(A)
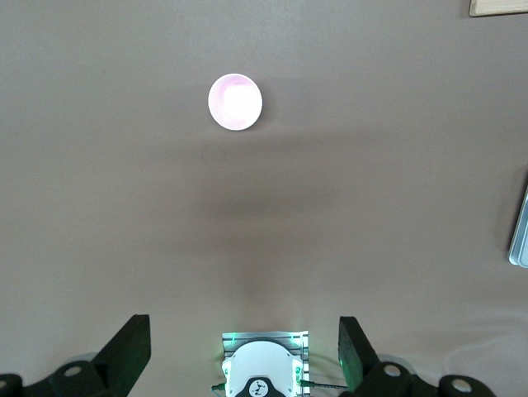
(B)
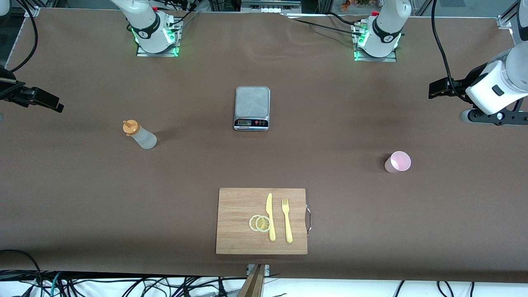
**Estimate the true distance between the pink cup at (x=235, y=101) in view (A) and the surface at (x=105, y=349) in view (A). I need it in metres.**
0.44 m

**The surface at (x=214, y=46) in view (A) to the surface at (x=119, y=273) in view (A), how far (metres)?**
0.48 m

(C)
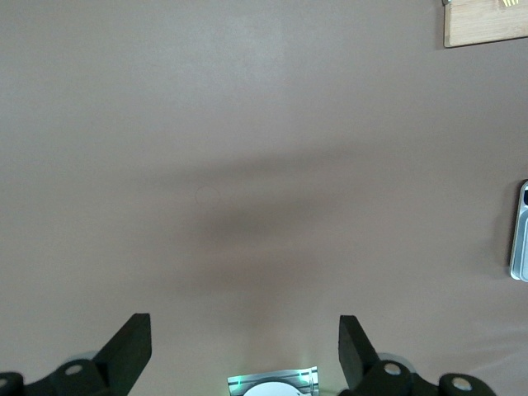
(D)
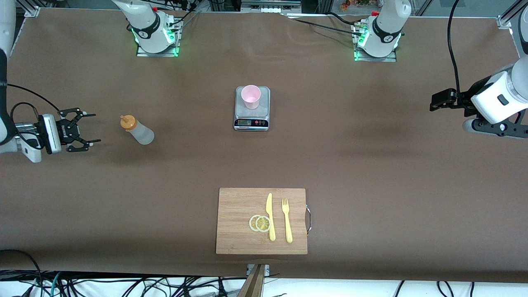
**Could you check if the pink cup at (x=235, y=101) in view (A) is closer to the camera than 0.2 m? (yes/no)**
no

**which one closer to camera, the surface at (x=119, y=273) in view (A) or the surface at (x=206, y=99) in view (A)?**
the surface at (x=206, y=99) in view (A)

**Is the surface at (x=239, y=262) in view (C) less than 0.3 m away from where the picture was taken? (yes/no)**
no

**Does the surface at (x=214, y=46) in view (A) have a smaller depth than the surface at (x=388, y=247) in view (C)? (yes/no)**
yes

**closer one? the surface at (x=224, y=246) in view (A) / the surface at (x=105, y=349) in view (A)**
the surface at (x=105, y=349) in view (A)

